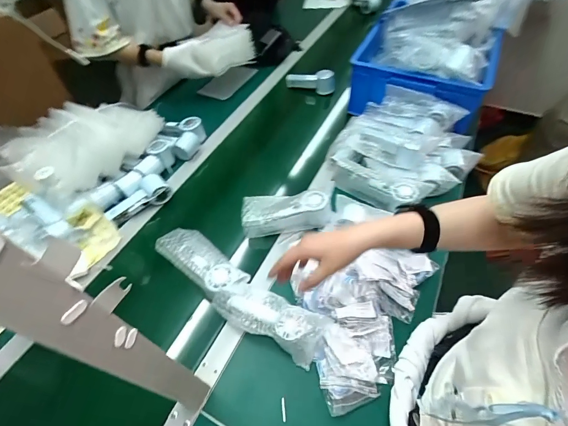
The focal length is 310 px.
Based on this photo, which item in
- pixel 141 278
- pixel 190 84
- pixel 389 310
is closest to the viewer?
pixel 389 310

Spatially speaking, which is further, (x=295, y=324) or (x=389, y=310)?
(x=389, y=310)

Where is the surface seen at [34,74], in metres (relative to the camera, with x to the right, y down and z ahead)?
(-1.096, -0.612, 1.378)

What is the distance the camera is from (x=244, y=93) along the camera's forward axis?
1.087 metres

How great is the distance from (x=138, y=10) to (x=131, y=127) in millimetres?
357

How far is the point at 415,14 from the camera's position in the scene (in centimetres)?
81.2

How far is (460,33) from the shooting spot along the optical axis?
0.770m

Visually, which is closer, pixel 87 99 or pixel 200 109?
pixel 200 109

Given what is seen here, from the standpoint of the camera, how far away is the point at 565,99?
58.54 inches

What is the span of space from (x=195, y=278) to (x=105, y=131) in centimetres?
44.0

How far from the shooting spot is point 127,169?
808 millimetres

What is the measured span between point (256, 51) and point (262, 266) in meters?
0.757

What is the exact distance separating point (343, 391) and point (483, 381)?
0.928 ft

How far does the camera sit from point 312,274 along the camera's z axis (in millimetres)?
399

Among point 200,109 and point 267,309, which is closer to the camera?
point 267,309

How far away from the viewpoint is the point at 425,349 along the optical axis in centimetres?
49.5

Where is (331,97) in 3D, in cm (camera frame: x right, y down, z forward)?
(15.7, -38.3, 103.5)

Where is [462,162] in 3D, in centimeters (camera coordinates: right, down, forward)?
(40.7, -11.6, 71.4)

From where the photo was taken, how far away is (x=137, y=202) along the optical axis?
737mm

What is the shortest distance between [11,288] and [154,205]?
0.598 metres

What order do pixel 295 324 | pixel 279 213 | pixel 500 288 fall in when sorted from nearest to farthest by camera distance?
pixel 295 324 < pixel 279 213 < pixel 500 288

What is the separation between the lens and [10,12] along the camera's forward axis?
0.413 m

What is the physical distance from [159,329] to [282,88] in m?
0.936
